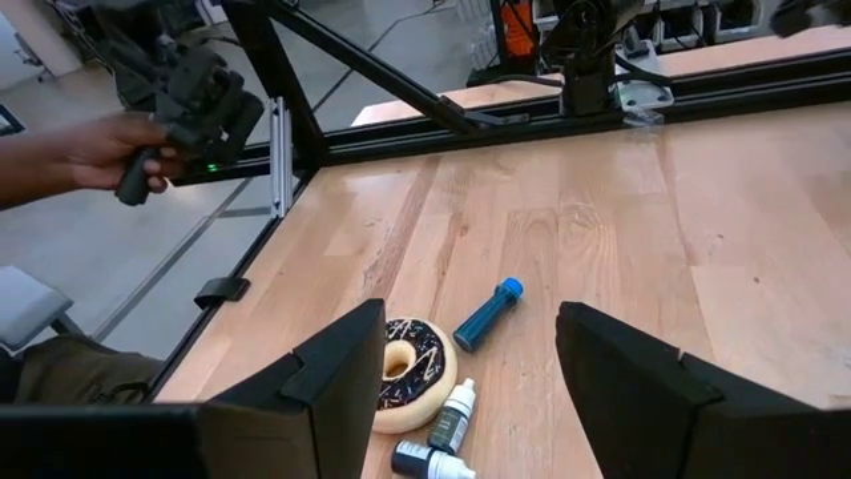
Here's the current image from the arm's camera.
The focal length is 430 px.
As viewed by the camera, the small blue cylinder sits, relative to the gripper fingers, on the right.
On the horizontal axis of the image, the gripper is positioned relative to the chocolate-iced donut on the right.
